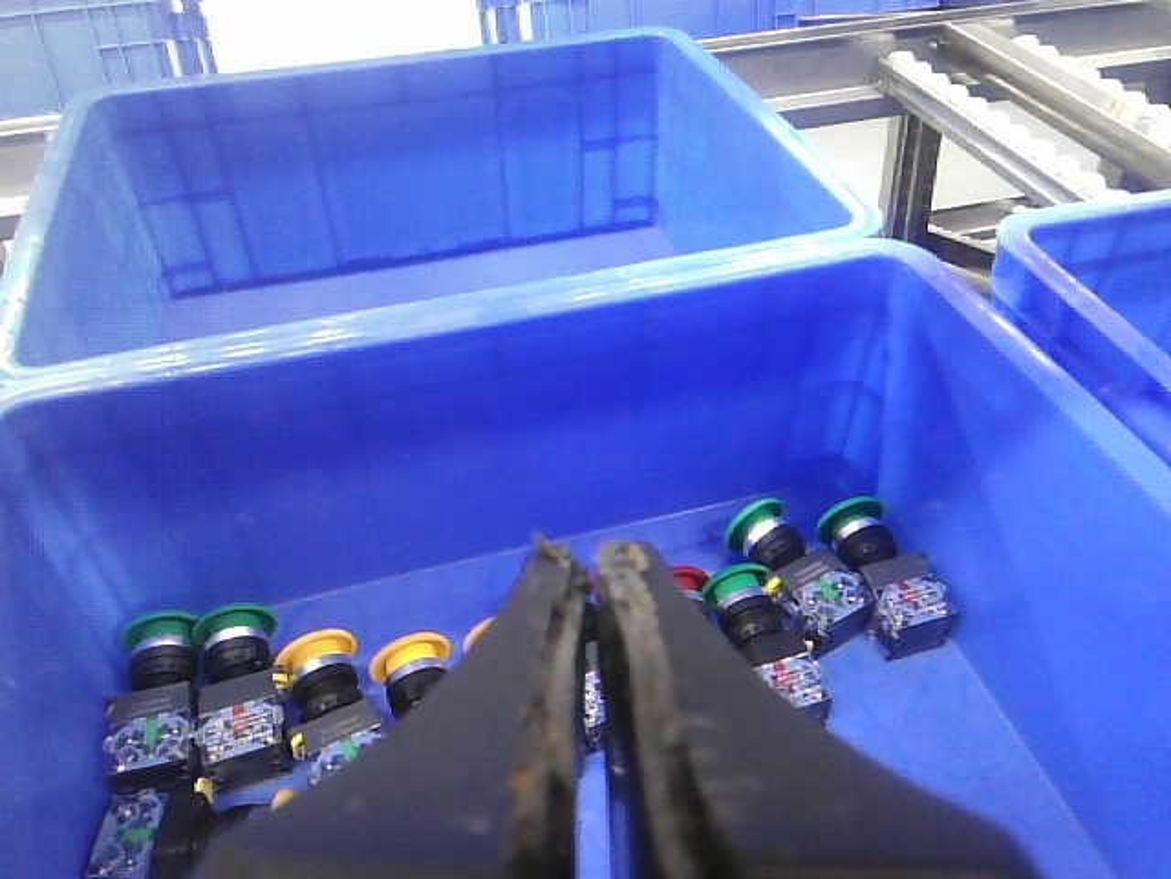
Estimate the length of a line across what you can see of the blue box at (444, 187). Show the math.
Actual size ≈ 42.8 cm
Edges: (18, 235), (807, 147)
Size in pixels = √((807 − 18)² + (235 − 147)²) = 794 px
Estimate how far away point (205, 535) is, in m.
0.43
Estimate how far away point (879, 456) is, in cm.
49.0
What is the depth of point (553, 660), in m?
0.10
